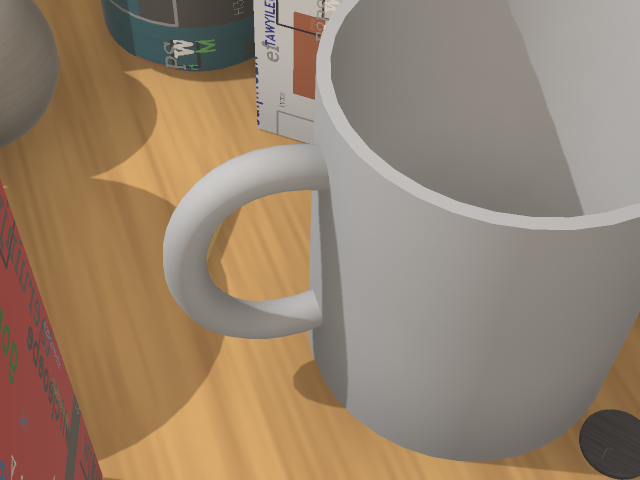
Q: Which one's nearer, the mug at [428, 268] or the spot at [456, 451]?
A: The mug at [428, 268]
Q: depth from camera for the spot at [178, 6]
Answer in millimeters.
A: About 311 mm
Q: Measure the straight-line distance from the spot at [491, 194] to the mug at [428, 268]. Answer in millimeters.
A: About 104 mm
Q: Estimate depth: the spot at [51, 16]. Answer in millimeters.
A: About 357 mm
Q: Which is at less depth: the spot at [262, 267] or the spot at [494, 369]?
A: The spot at [494, 369]
